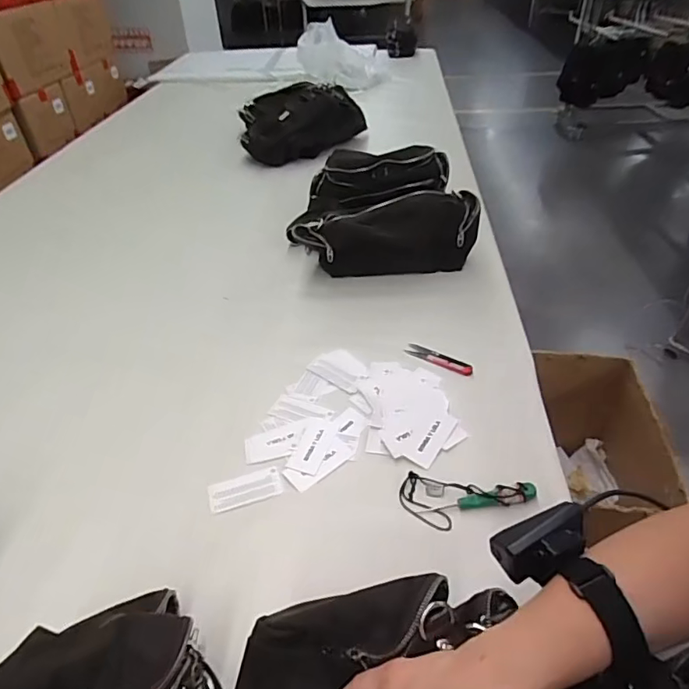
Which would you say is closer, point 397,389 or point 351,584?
point 351,584

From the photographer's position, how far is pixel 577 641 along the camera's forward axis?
0.31 m

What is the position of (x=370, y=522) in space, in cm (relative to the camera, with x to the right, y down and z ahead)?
(2.9, 19.6, 55.8)

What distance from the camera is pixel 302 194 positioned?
153.9 centimetres

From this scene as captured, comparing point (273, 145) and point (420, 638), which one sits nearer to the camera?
point (420, 638)

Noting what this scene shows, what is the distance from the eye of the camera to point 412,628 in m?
0.36

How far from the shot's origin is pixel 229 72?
2.55 meters

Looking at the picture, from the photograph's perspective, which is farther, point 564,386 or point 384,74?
point 384,74

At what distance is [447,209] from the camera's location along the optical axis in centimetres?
87.1

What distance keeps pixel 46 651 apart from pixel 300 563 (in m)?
0.24

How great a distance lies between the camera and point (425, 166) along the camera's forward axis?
1085 millimetres

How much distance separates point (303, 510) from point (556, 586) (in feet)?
0.97

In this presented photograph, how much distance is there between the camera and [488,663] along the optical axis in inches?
12.22

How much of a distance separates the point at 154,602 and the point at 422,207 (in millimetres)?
685

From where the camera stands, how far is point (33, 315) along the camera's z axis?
952 millimetres

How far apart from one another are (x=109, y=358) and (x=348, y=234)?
43.1 cm

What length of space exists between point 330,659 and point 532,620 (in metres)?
0.15

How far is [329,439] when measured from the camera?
648 millimetres

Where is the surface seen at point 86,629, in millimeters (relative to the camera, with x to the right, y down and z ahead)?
(-195, 216, 385)

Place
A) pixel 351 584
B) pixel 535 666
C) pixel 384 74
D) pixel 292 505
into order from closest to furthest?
pixel 535 666, pixel 351 584, pixel 292 505, pixel 384 74

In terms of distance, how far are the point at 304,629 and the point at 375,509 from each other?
20.4 centimetres

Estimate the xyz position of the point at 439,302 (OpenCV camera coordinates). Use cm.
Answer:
(16.0, -7.1, 86.0)

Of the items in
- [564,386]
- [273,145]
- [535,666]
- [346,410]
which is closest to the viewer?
[535,666]
